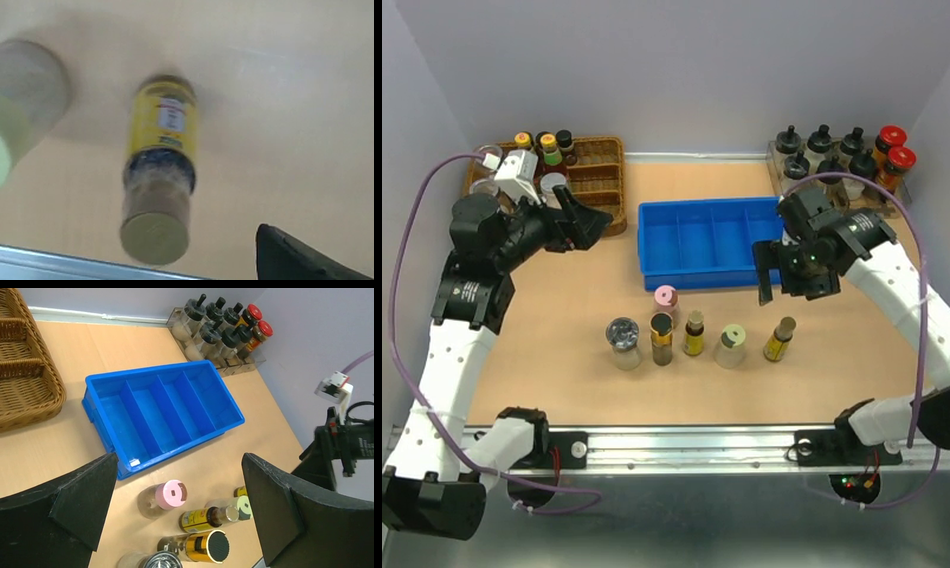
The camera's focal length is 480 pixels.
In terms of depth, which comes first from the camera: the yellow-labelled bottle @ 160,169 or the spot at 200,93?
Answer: yellow-labelled bottle @ 160,169
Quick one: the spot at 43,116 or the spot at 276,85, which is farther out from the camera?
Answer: spot at 276,85
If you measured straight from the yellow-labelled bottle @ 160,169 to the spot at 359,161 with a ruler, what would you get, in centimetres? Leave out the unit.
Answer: 18.8
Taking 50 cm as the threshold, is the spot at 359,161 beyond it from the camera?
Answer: nope
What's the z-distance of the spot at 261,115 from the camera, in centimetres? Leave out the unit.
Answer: 33.2
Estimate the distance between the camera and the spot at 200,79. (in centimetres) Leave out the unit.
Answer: 32.1
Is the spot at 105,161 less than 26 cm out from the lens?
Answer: nope
